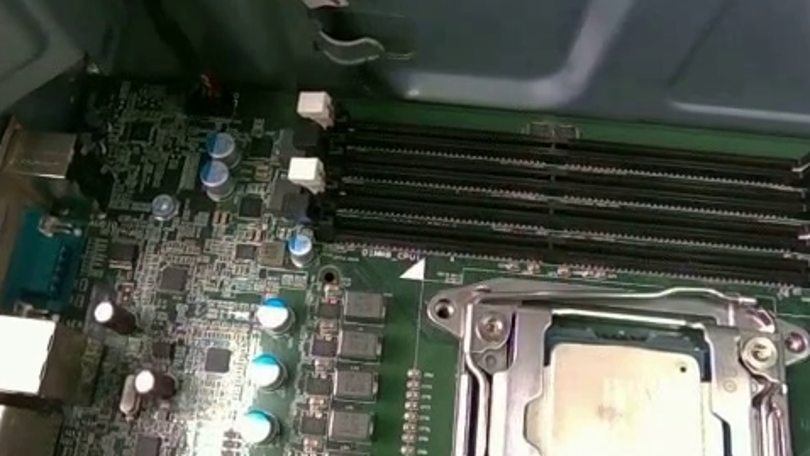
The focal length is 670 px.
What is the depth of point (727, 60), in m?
0.172
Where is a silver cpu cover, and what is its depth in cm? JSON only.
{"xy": [649, 436], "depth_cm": 16.4}
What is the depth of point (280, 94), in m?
0.204
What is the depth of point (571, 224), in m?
0.188
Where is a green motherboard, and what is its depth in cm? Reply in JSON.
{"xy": [194, 272], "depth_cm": 18.6}
